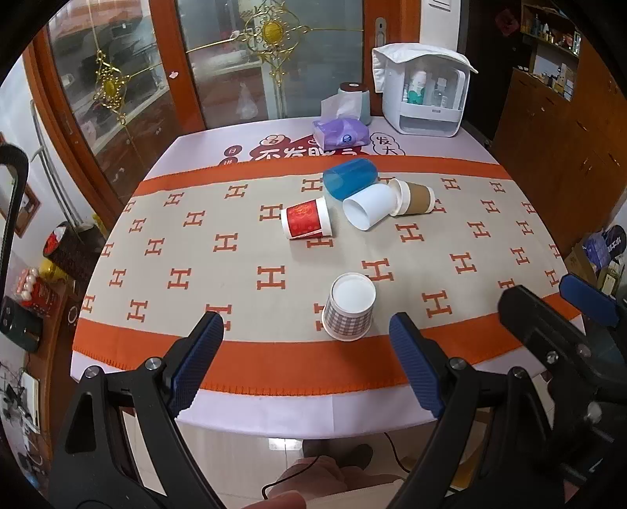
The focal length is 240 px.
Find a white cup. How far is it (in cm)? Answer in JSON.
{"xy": [368, 205], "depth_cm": 41.7}
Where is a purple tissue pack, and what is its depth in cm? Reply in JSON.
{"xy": [338, 133], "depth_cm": 60.5}
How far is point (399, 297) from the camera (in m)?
0.366
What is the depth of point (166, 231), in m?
0.485
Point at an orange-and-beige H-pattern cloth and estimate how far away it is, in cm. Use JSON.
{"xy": [199, 241], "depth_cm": 46.1}
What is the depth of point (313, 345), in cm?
32.9
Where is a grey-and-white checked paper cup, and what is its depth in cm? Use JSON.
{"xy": [347, 315], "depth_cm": 27.3}
